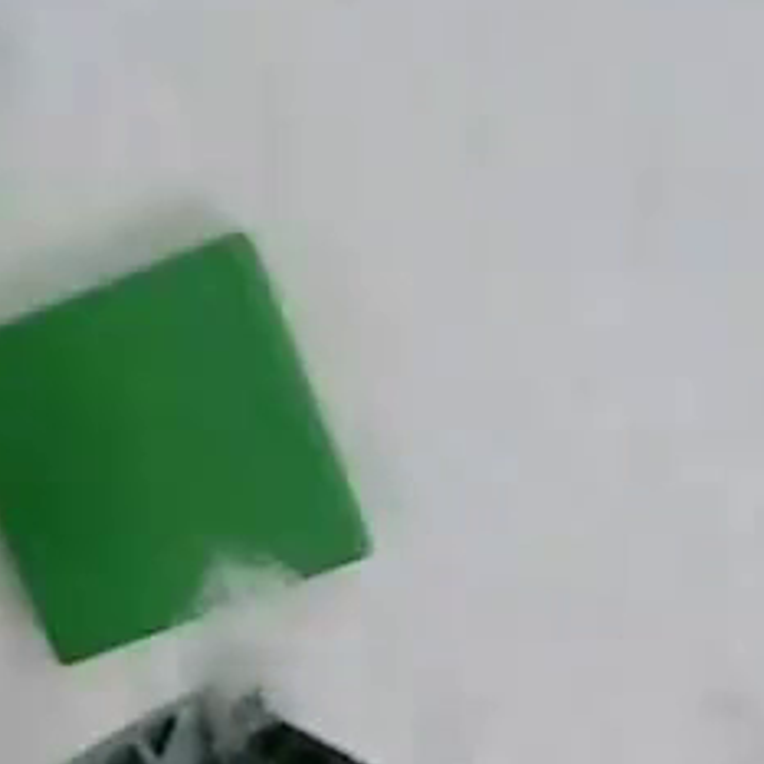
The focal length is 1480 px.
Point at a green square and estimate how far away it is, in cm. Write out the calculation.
Position in the image: (149, 447)
Edges: (83, 289), (211, 608)
Size in the image = √((211 − 83)² + (608 − 289)²) = 344 px
Real size ≈ 3.7 cm
Distance = focal length × real size / size in the image = 1480 × 3.7 / 344 = 15.9 cm
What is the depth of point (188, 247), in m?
0.16
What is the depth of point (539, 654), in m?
0.16
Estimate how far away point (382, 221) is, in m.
0.15
